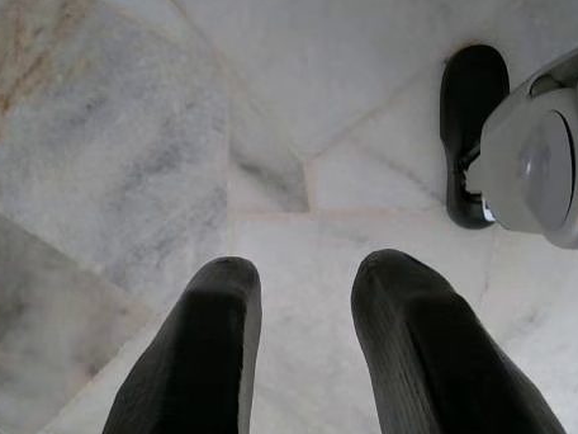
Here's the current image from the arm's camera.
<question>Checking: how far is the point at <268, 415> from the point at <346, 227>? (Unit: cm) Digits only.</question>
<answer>29.4</answer>
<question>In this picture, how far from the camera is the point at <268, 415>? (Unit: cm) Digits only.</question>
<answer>71.9</answer>
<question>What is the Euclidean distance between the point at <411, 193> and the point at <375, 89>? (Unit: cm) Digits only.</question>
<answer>13.1</answer>
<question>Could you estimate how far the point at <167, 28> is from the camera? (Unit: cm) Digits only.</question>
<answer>64.6</answer>
